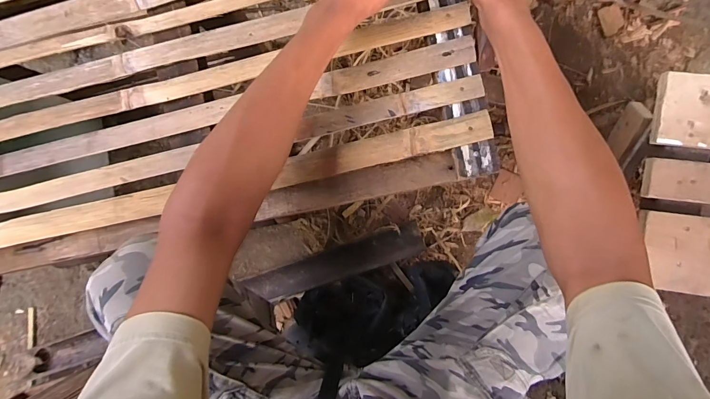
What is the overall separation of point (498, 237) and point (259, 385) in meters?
0.39

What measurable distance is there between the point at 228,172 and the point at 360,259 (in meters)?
0.51

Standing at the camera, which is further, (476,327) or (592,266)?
(476,327)

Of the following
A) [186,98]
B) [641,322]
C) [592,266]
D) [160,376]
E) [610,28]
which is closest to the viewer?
[160,376]

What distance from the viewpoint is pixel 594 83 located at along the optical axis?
0.75 m

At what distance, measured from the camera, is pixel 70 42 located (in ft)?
1.52

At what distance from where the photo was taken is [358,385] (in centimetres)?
50.5

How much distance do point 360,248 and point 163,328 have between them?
551 mm

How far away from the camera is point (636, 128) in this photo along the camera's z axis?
0.56m

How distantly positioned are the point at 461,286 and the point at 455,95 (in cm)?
28.2

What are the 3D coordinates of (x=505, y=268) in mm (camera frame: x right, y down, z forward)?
(210, 96, 496)

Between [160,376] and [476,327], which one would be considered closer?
[160,376]

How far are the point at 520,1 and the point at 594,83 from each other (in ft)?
1.76

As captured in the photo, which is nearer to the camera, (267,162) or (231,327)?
(267,162)

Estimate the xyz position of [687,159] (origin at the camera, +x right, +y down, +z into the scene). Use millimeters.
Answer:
(487, -59, 521)

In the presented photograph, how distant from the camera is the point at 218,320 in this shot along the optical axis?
0.45 m

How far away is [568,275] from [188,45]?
19.38 inches

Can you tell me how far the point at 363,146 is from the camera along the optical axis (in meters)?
0.43

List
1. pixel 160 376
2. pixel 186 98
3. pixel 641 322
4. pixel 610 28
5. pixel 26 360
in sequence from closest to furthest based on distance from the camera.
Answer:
pixel 160 376 < pixel 641 322 < pixel 186 98 < pixel 610 28 < pixel 26 360

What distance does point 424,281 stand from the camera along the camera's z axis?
679 millimetres

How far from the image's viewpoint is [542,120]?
1.073 ft

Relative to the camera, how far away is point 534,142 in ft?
1.08

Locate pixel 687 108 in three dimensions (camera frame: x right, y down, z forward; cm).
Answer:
(46.5, -12.7, 49.6)
